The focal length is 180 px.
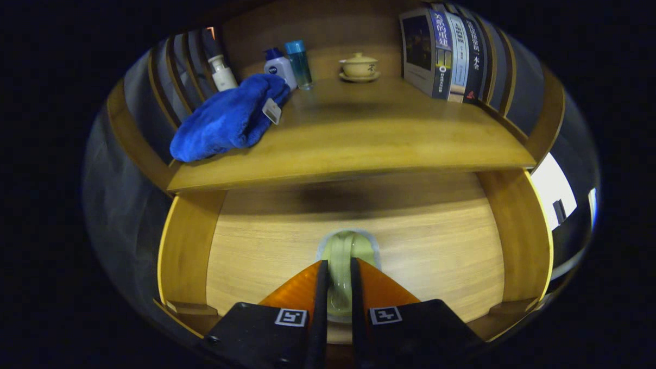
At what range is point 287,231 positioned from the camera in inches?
10.53

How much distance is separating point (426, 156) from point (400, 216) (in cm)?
13.1

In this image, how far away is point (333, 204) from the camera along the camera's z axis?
11.24 inches

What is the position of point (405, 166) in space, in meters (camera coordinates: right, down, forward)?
(0.071, -0.020, 0.154)

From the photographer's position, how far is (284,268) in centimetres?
22.7

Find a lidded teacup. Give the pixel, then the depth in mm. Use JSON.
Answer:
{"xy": [359, 66], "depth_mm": 285}

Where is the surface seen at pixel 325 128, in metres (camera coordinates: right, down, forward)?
(-0.004, -0.081, 0.216)

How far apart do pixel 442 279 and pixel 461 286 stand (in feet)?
0.124

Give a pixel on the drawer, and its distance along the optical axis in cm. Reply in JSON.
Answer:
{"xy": [429, 244], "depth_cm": 21.3}

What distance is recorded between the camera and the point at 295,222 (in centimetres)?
27.6

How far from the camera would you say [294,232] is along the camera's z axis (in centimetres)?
26.5

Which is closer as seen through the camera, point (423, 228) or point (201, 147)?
point (201, 147)

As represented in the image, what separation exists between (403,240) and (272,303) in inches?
8.21

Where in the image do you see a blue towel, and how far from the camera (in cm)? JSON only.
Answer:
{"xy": [228, 118], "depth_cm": 17.6}

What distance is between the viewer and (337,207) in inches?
11.03

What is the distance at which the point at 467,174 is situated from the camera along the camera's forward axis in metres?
0.271

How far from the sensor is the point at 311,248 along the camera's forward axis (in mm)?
243

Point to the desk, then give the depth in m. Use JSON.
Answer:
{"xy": [367, 137], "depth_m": 0.190}

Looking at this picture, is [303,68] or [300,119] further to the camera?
[303,68]

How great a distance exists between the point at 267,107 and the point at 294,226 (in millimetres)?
209

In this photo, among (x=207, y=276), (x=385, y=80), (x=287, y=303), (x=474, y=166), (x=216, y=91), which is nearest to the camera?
(x=287, y=303)
